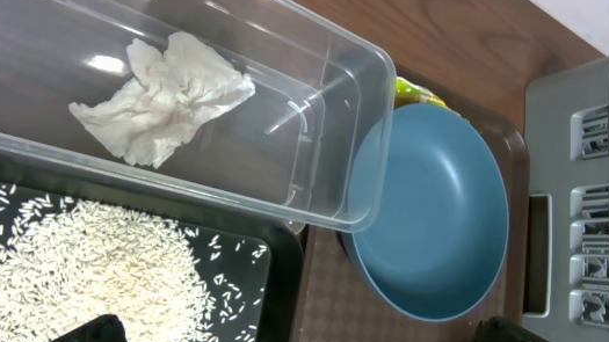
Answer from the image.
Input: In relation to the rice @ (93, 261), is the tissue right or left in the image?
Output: Right
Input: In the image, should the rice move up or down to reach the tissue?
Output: Up
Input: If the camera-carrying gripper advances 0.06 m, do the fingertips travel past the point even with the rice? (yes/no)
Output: No
